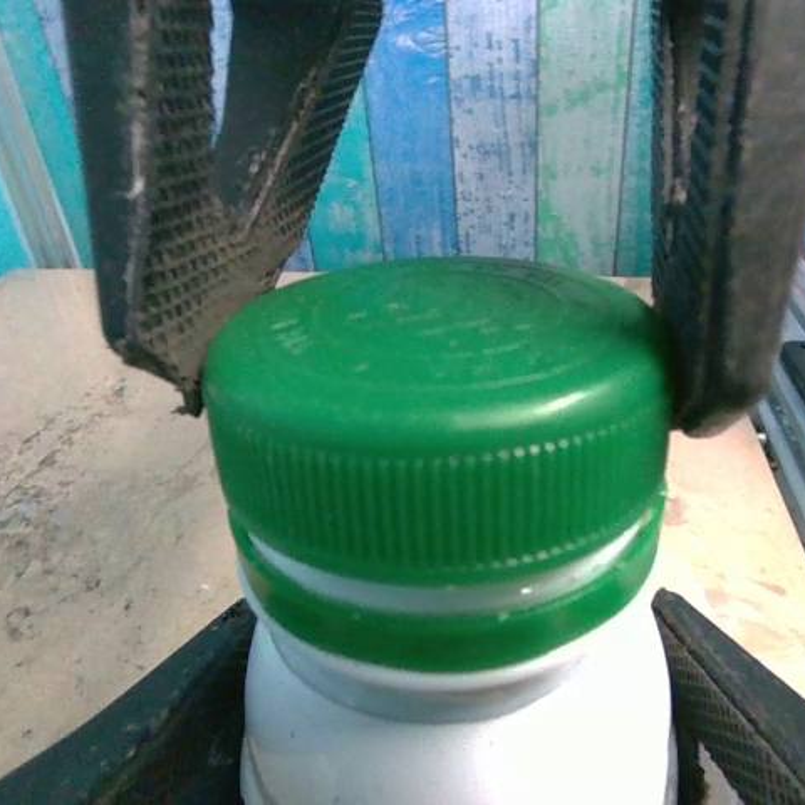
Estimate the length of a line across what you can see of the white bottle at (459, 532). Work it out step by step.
Real span ≈ 3.9 cm
Endpoints: (235, 535), (657, 531)
Apparent span = √((657 − 235)² + (535 − 531)²) = 422 px
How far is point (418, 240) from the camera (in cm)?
68.9
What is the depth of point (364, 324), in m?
0.061
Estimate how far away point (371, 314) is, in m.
0.063
